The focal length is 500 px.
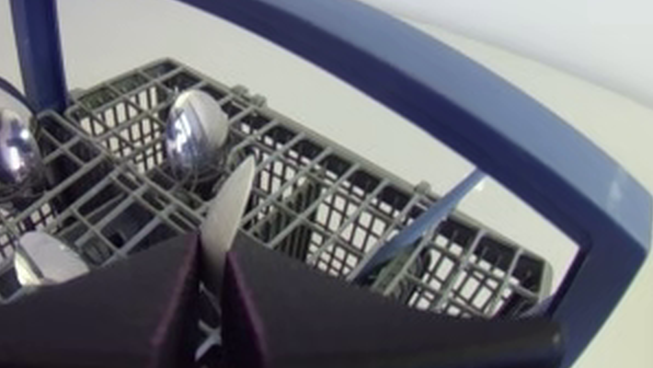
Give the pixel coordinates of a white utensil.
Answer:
[226, 191]

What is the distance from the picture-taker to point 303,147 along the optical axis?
0.643 feet

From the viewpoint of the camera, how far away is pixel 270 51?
498mm

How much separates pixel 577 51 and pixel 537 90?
0.108 metres

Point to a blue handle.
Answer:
(415, 73)

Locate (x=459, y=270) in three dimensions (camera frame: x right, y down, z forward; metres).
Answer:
(0.048, 0.031, 0.173)

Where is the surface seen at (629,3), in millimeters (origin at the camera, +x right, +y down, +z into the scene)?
(378, -193, 492)

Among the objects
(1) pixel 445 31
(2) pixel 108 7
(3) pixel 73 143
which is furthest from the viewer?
(1) pixel 445 31

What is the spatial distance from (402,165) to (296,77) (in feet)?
0.467

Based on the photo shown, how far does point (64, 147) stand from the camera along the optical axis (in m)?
0.160

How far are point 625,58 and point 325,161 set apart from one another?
0.532 metres

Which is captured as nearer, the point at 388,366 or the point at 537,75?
the point at 388,366

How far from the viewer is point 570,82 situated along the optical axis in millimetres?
542

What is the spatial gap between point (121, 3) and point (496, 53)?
0.464m

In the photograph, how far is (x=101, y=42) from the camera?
47.1cm

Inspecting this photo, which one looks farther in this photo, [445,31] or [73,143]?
[445,31]

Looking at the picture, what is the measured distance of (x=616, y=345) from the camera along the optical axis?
0.294 meters

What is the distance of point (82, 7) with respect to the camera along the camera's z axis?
1.728ft

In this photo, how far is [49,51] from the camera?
0.159 meters
